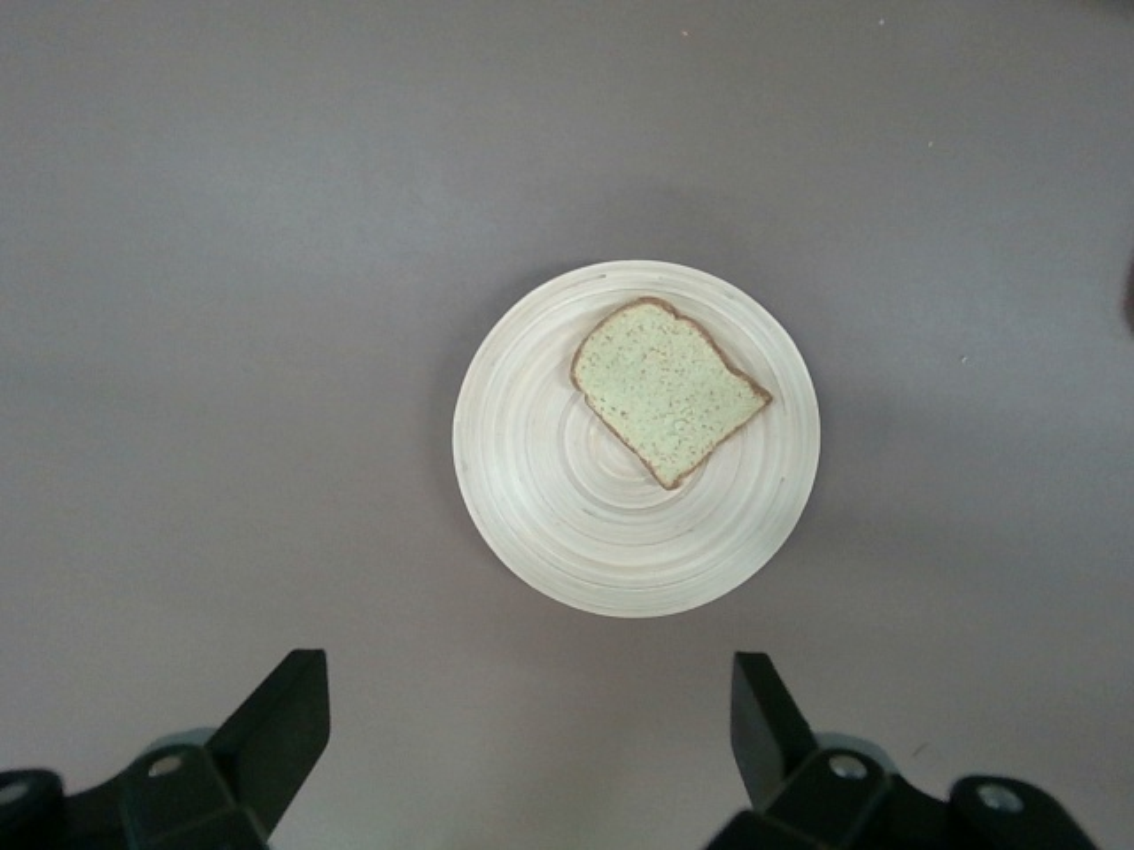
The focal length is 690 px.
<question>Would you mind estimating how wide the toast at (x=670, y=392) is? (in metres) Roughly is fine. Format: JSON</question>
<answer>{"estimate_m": 0.14}</answer>
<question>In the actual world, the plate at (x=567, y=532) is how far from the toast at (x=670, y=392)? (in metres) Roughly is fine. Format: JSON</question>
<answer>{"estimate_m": 0.15}</answer>
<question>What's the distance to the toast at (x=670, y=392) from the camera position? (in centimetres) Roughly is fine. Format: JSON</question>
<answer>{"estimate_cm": 56}</answer>
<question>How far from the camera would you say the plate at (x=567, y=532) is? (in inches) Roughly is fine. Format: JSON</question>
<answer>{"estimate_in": 24}</answer>
